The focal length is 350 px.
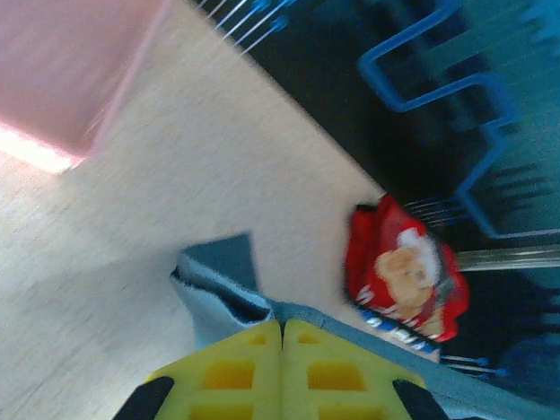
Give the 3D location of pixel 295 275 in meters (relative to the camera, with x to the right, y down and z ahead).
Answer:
(0.025, 0.105, 0.558)

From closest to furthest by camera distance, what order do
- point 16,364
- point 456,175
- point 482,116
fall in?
point 16,364 < point 482,116 < point 456,175

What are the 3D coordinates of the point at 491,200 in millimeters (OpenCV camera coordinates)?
(446, -20, 734)

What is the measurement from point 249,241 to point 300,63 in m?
0.295

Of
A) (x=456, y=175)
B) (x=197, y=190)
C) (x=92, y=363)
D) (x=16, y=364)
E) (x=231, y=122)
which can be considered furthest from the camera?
(x=456, y=175)

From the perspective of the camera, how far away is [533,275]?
2.726 ft

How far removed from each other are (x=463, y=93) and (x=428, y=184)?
24.0 centimetres

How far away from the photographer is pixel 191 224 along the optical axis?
446mm

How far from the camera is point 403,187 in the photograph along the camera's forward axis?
76.7 cm

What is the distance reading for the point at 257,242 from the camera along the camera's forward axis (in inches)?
20.30

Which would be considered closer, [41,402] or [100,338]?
[41,402]

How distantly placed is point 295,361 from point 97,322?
0.350 m

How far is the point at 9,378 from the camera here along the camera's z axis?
296mm

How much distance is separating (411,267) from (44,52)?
616mm

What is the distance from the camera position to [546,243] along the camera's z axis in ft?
2.673

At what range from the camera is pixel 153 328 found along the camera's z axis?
1.275ft

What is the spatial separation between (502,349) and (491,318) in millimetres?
75

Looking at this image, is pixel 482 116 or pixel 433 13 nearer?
pixel 433 13

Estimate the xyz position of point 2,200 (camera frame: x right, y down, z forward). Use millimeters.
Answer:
(-254, -9, 314)

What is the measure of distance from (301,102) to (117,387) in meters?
0.508

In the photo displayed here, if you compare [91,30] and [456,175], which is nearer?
[91,30]

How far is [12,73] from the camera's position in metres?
0.334

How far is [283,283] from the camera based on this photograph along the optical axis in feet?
1.762
